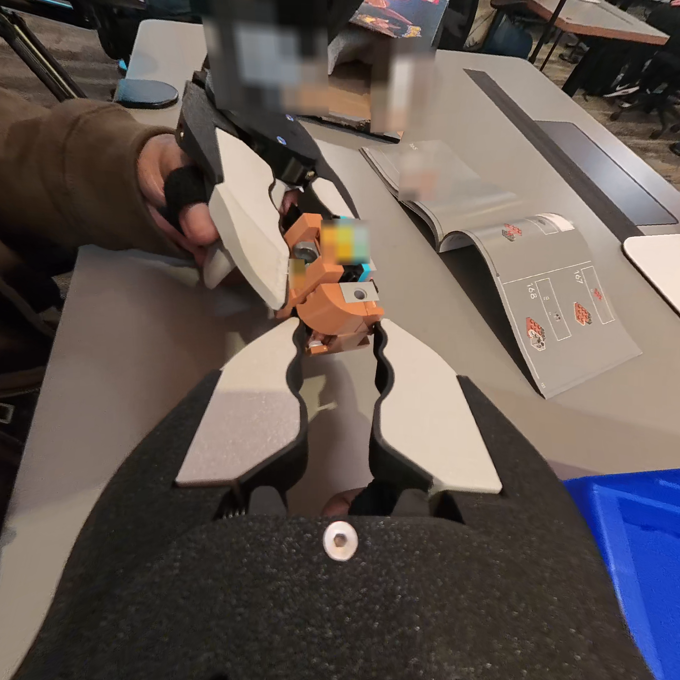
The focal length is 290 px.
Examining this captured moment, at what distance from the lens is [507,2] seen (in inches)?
60.75

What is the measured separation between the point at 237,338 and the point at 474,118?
510 millimetres

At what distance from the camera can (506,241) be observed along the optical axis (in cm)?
25.3

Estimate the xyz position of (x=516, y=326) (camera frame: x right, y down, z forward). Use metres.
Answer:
(0.144, -0.011, 0.235)

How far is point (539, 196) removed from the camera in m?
0.368

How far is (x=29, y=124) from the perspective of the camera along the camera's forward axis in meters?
0.186

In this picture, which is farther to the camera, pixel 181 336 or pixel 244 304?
pixel 244 304

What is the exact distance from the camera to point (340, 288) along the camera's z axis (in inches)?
4.65

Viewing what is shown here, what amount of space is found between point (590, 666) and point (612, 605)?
14mm

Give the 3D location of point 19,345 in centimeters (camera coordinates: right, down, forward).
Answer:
(-20.1, 0.3, 18.1)

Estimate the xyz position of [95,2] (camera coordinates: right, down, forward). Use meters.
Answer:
(-0.269, -0.372, 0.316)

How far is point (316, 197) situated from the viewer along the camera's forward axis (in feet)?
0.540

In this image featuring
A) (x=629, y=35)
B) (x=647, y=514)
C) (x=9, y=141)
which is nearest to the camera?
(x=647, y=514)

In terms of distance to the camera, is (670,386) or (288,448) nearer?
(288,448)

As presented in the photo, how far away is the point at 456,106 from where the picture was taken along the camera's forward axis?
0.466 meters

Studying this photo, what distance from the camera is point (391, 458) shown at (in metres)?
0.069

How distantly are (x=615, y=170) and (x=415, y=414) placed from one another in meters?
0.597

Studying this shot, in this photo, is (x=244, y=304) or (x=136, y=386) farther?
(x=244, y=304)

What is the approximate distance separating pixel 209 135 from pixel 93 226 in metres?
0.142

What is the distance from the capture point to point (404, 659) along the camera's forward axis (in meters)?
0.039

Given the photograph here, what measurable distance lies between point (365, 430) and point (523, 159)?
0.453 m

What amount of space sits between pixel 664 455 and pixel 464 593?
28.8 centimetres

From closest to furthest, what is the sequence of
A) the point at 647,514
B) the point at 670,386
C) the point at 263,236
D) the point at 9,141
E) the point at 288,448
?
the point at 288,448 < the point at 263,236 < the point at 647,514 < the point at 9,141 < the point at 670,386
